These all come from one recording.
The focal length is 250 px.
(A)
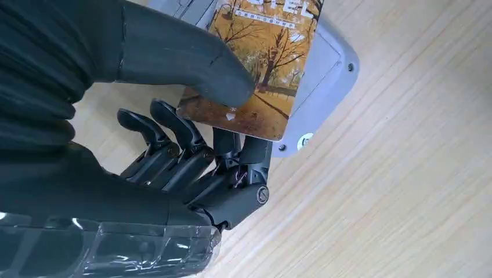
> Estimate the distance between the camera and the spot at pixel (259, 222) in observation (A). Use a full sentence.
The camera is 19.4 centimetres from the spot at pixel (259, 222) in observation (A).
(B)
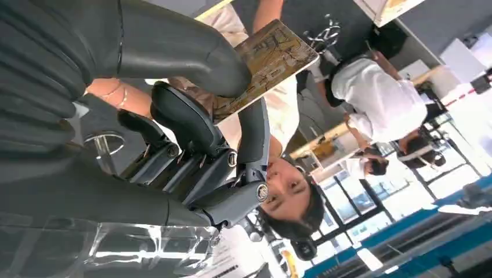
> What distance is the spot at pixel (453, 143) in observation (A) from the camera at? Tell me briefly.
Estimated at 20.0 centimetres.
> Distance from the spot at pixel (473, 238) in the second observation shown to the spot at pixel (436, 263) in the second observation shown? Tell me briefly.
Just about 57.3 centimetres.
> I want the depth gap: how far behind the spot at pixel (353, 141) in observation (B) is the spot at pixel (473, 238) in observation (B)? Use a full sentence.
The spot at pixel (473, 238) in observation (B) is farther by 51.3 centimetres.
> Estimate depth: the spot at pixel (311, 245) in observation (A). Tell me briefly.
I'd estimate 20.8 centimetres.
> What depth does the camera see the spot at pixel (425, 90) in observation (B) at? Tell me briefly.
Estimated at 258.9 centimetres.
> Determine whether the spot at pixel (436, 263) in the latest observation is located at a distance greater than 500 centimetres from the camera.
No.
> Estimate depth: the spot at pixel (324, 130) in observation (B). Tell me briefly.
It's roughly 257.2 centimetres from the lens.
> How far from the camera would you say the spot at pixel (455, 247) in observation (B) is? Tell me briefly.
Roughly 336.6 centimetres.
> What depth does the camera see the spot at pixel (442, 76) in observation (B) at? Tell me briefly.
243.8 centimetres, roughly.
